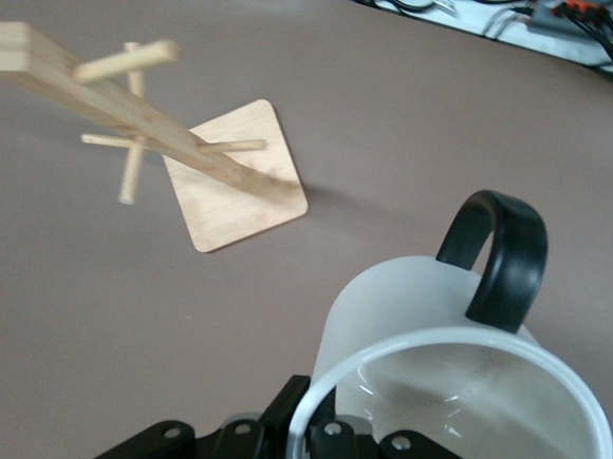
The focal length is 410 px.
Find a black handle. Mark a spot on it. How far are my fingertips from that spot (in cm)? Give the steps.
Where the fingertips would meet: pixel (307, 412), depth ≈ 16.4 cm
Black handle: pixel (509, 285), depth ≈ 10.7 cm
Ahead = object depth - fingertip depth = 10.7 - 16.4 = -5.7 cm
Right of the fingertips ≈ 5.7 cm
Down from the fingertips ≈ -5.5 cm
Total distance = √(ahead² + right² + down²) = √((-5.7)² + 5.7² + (-5.5)²) = 9.8 cm
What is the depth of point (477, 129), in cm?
51.4
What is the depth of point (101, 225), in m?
0.57
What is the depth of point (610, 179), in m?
0.50
